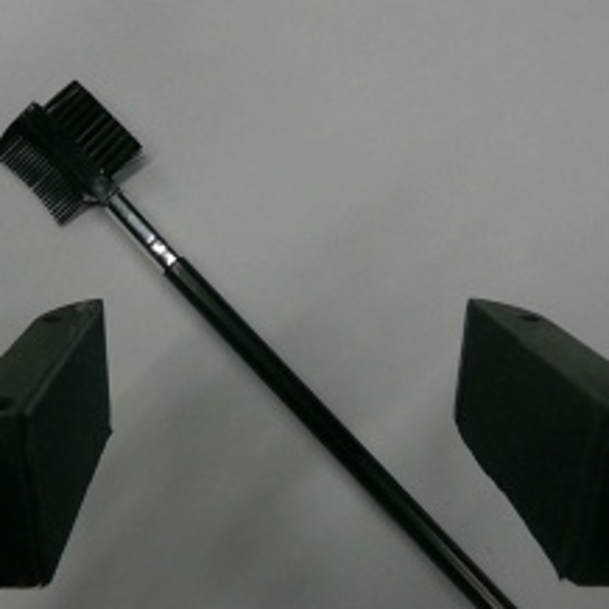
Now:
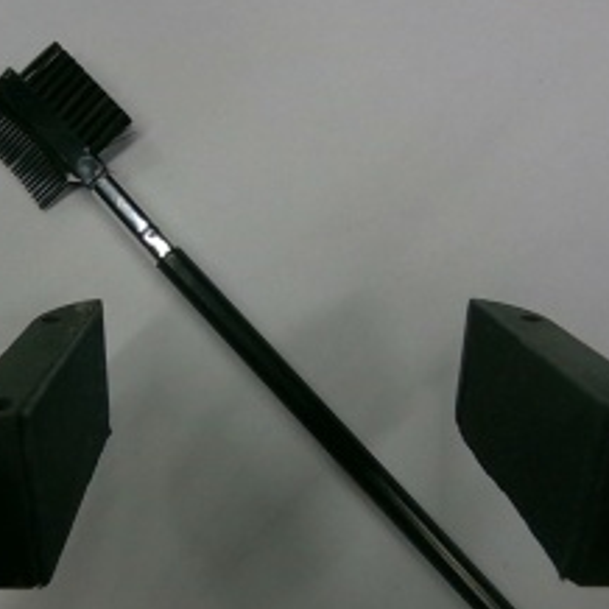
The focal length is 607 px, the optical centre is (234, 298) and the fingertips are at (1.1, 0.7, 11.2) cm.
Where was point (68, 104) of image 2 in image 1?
[85, 133]
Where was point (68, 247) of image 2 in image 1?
[82, 258]
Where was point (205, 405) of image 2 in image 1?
[206, 403]
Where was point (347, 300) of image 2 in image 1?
[341, 303]
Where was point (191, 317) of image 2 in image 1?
[194, 320]
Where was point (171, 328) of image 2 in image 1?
[175, 331]
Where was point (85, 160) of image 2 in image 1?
[100, 180]
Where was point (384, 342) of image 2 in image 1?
[373, 341]
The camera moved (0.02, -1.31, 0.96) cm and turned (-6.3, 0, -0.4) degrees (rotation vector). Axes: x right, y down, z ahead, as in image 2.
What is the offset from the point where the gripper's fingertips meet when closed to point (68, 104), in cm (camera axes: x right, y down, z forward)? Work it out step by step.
Match in image 1: (85, 133)
Lens distortion: small
With the camera's turn undone = (85, 133) rotated by (6.3, 0, 0.4) degrees = (81, 58)
Parallax in y = 58 - 104 = -46 px
Pixels from centre = 58 - 298 = -240 px
Depth = (focal length * move down - pixels from centre * move ahead) / parallax = (607 * (-1.31) - (-240) * 0.96) / (-46) = (-795.17 - (-230.4)) / (-46) = -564.77 / (-46) = 12.3 cm
Right of the camera = (x - centre x) * depth / focal length = (68 - 234) * 12.3 / 607 = -3.4 cm
Down from the camera = (y - centre y) * depth / focal length = (104 - 298) * 12.3 / 607 = -3.9 cm
Offset = (right, down, depth) - fingertips = (-3.4, -3.9, 12.3) - (1.1, 0.7, 11.2) = (-4.5, -4.6, 1.1) cm
Between the fingers? no
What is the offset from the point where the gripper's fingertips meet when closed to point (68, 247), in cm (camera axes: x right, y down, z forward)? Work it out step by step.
Match in image 1: (82, 258)
Lens distortion: small
With the camera's turn undone = (82, 258) rotated by (6.3, 0, 0.4) degrees = (80, 189)
Parallax in y = 189 - 247 = -58 px
Pixels from centre = 189 - 298 = -109 px
Depth = (focal length * move down - pixels from centre * move ahead) / parallax = (607 * (-1.31) - (-109) * 0.96) / (-58) = (-795.17 - (-104.64)) / (-58) = -690.53 / (-58) = 11.9 cm
Right of the camera = (x - centre x) * depth / focal length = (68 - 234) * 11.9 / 607 = -3.3 cm
Down from the camera = (y - centre y) * depth / focal length = (247 - 298) * 11.9 / 607 = -1.0 cm
Offset = (right, down, depth) - fingertips = (-3.3, -1.0, 11.9) - (1.1, 0.7, 11.2) = (-4.4, -1.7, 0.7) cm
Between the fingers? maybe
